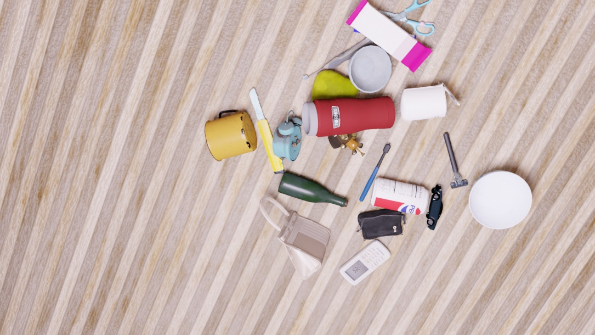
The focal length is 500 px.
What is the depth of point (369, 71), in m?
1.13
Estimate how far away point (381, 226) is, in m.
1.23
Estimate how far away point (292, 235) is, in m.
1.18
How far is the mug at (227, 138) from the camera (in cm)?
120.0
